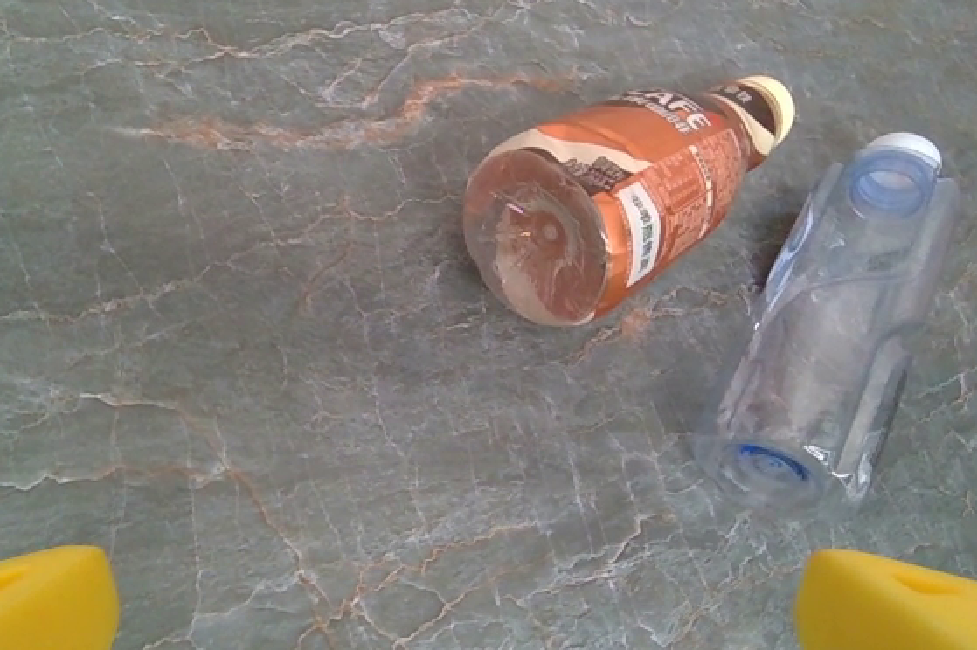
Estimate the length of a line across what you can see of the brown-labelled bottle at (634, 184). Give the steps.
Actual size ≈ 5.3 cm
Opposite edges: (580, 112), (684, 252)
Apparent size = sqrt((684 - 580)^2 + (252 - 112)^2) = 174 px
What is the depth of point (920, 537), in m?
0.29
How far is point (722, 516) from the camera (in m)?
0.25
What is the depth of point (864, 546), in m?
0.28
